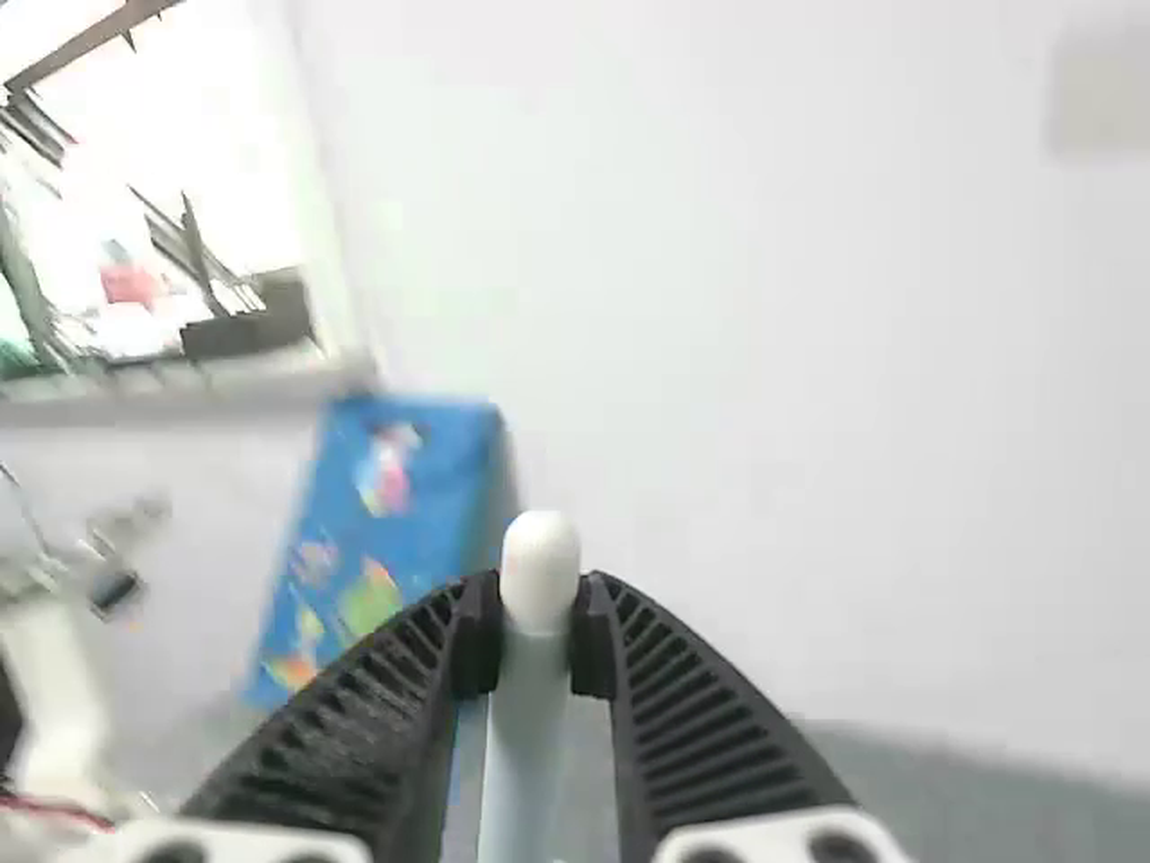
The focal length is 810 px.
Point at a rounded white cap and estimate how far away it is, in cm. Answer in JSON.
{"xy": [541, 540], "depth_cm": 11.7}
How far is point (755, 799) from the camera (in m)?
0.079
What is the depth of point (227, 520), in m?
0.876
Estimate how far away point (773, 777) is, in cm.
8.3
